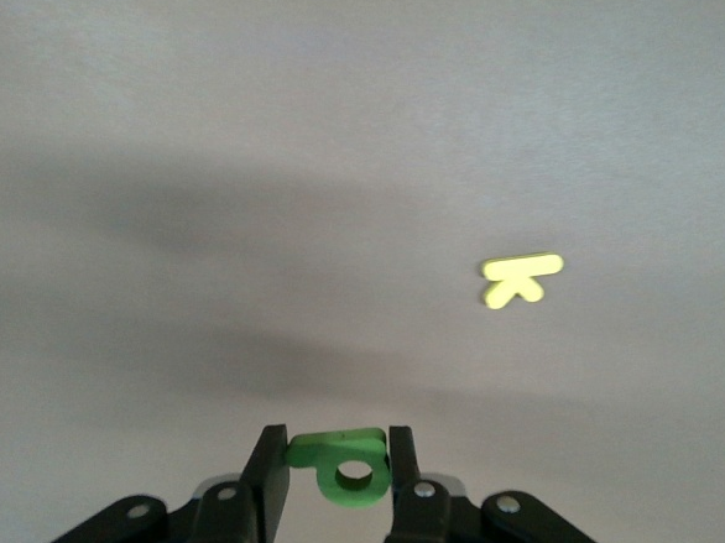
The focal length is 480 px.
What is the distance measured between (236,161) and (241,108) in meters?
0.023

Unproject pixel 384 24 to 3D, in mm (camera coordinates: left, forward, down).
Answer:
(-9, 201, -104)

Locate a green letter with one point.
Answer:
(348, 469)

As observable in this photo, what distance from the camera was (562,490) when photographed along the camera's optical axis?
245mm

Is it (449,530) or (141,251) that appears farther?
(141,251)

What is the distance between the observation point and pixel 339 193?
0.217 m

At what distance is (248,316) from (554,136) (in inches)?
6.39

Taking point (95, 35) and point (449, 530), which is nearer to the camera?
point (449, 530)

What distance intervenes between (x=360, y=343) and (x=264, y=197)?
0.270 feet

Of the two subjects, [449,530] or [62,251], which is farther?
[62,251]

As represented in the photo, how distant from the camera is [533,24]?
19.8cm

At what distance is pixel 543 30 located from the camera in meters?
0.199

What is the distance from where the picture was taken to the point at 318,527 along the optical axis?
255 mm

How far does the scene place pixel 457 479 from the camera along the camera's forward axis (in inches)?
9.68

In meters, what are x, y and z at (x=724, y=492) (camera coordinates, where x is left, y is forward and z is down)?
(-0.187, 0.241, 0.114)

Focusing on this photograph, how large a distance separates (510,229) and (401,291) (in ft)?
0.188

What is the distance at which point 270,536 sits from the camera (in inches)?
5.00

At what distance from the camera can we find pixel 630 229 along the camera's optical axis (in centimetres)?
21.5
